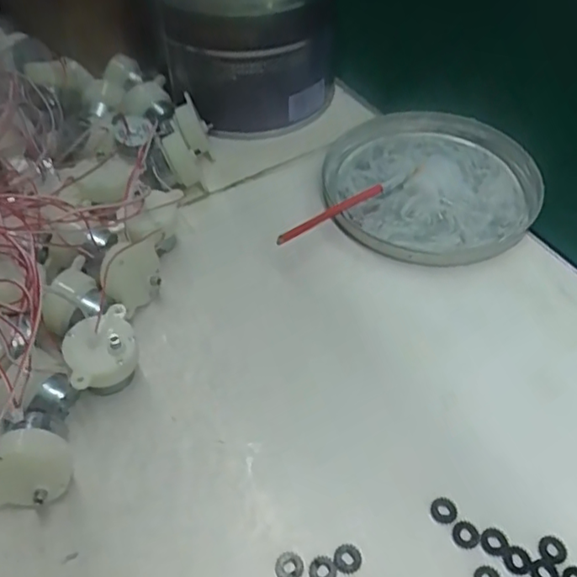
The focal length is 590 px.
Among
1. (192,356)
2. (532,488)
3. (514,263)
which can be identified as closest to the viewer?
(532,488)

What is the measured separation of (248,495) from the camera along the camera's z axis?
247 mm

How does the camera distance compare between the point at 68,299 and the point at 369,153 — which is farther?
the point at 369,153

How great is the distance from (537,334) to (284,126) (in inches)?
8.51

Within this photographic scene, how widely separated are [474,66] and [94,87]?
0.378 m

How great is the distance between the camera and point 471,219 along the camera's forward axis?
35.8 cm

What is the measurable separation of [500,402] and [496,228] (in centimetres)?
12.1

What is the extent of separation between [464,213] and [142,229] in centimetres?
19.1

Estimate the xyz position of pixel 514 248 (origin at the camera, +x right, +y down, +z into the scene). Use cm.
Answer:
(12.9, -2.3, 34.0)

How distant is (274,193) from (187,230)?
6.4cm

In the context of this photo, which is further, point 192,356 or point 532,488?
point 192,356

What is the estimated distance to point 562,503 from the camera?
0.812ft

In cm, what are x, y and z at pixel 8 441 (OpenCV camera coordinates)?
(-11.0, 6.0, 23.2)

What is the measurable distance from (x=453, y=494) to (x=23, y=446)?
175 millimetres

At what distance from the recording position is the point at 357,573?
0.229 meters

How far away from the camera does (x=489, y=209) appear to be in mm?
363

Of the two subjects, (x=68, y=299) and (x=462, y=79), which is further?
(x=462, y=79)

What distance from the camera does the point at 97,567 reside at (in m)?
0.231

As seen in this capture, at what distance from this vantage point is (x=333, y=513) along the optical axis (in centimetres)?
24.3

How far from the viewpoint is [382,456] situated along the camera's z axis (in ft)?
0.851

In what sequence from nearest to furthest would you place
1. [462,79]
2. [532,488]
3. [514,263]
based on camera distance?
[532,488]
[514,263]
[462,79]

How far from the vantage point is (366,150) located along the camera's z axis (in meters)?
0.403

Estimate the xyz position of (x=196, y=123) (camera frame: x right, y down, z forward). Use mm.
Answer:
(-60, -108, 389)
